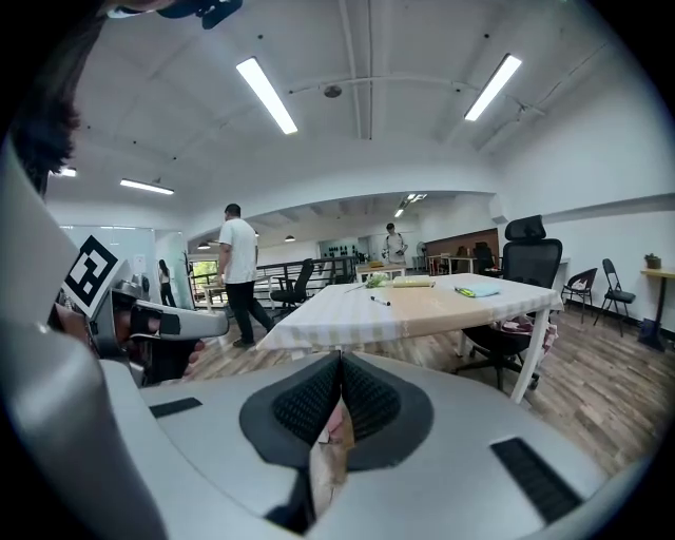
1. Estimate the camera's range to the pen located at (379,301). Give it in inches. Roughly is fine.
29 in
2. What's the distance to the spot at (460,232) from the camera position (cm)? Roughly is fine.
437 cm
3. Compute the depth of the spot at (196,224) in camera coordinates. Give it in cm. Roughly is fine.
353 cm
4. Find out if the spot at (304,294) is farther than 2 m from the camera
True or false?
true
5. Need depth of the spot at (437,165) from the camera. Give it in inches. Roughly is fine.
110 in
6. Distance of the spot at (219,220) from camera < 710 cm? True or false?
true
